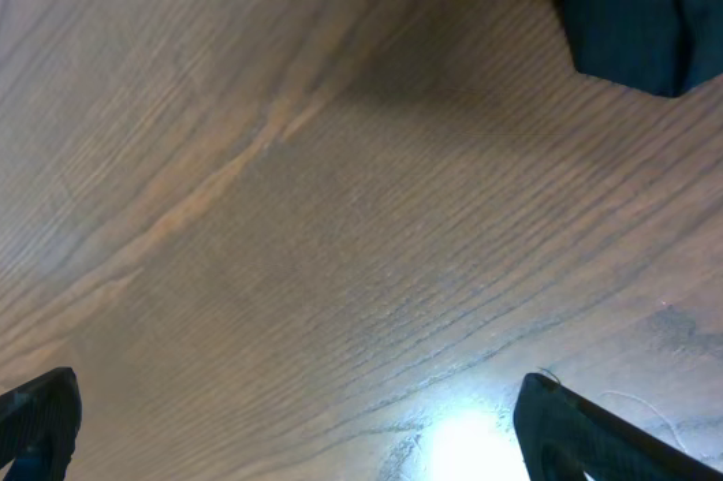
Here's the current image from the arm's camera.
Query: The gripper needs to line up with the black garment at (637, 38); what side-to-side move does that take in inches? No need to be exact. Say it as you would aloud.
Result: Six inches right
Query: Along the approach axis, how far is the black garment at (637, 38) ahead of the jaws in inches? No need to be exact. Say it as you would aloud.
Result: Five inches
